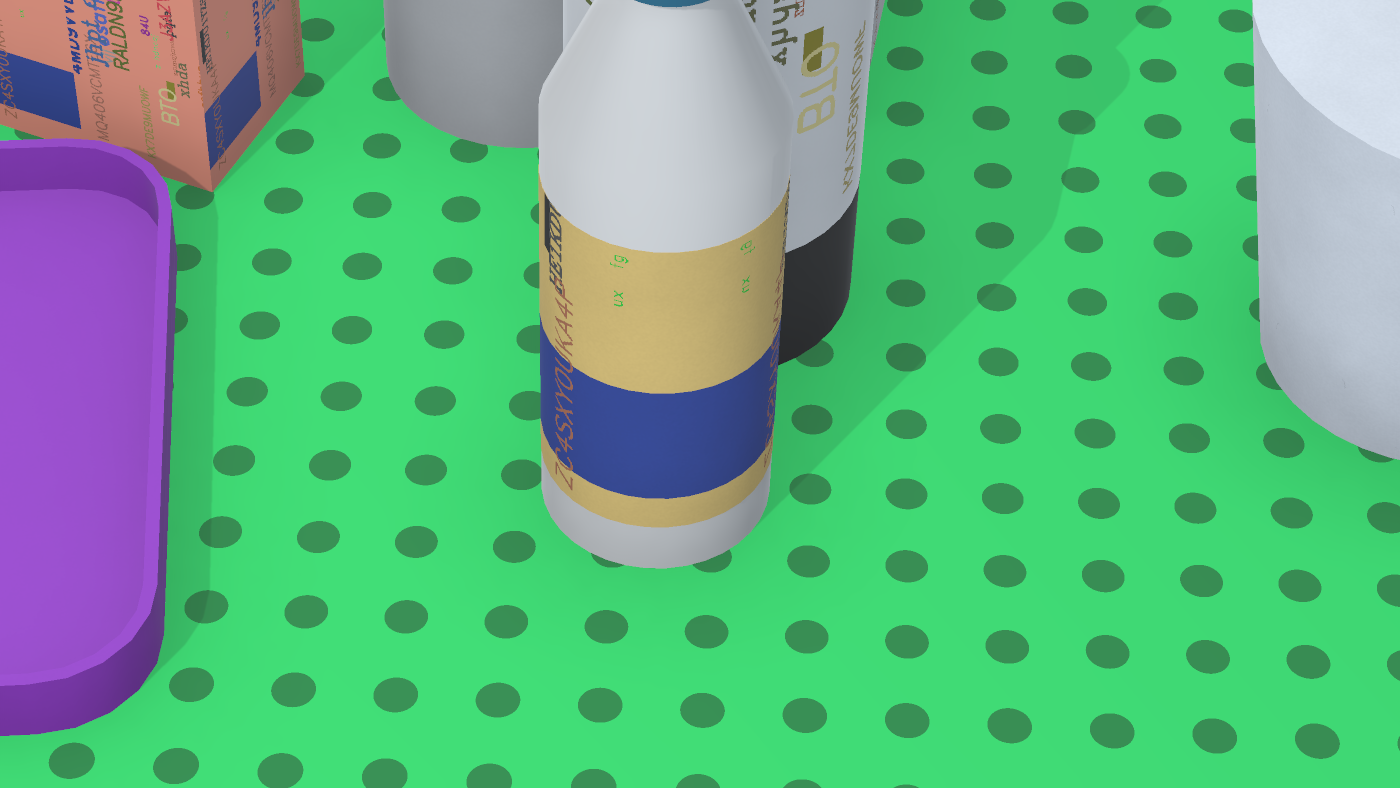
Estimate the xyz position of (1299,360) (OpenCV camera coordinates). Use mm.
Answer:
(151, -8, 834)

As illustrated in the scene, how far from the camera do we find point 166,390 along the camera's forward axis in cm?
82.2

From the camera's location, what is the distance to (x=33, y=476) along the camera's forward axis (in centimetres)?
81.5

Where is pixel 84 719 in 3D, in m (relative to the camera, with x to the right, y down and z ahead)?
(-0.142, 0.075, 0.765)

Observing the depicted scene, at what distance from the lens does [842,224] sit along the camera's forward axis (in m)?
0.838

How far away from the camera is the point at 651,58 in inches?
27.75

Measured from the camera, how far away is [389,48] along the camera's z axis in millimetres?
918

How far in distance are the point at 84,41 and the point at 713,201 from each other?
0.752 ft

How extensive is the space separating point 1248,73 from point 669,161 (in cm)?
28.2

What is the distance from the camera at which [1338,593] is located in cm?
80.5

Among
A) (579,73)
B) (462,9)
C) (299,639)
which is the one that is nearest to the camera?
(579,73)

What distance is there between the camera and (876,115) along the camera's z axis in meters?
0.923

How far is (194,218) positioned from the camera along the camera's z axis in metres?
0.886

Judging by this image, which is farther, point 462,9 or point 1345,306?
point 462,9

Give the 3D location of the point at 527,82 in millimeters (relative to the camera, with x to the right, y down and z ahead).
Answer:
(-46, -84, 892)

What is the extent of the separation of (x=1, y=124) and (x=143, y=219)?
5.9cm

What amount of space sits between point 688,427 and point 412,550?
0.082m

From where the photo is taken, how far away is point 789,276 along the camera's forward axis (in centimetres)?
83.2

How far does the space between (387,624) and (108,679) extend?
69 millimetres

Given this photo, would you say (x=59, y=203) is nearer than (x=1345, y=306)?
No

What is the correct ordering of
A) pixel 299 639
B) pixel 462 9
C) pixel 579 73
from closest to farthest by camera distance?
pixel 579 73, pixel 299 639, pixel 462 9

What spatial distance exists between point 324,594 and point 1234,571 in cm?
22.1
